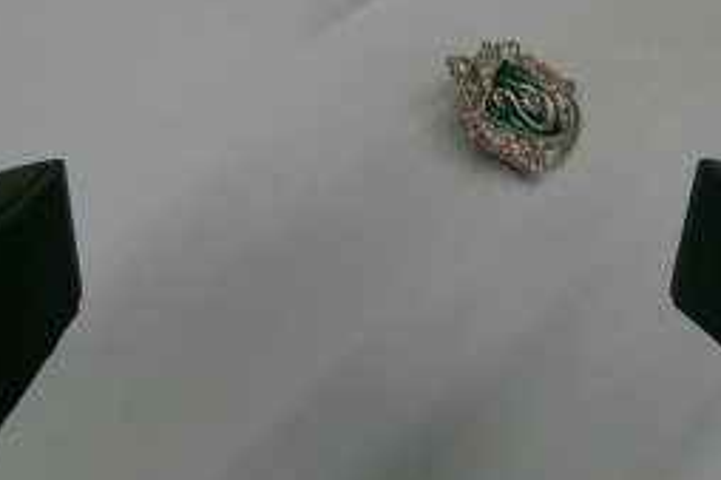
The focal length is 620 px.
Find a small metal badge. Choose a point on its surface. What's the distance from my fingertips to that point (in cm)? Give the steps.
Where the fingertips would meet: at (382, 214), depth ≈ 11.4 cm
Small metal badge: at (515, 103), depth ≈ 16.5 cm
Ahead = object depth - fingertip depth = 16.5 - 11.4 = 5.1 cm
Right of the fingertips ≈ 4.0 cm
Down from the fingertips ≈ -2.6 cm
Straight-line distance = √(ahead² + right² + down²) = √(5.1² + 4.0² + (-2.6)²) = 7.0 cm
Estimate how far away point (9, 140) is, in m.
0.18
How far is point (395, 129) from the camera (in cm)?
17.5
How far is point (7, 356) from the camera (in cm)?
7.6
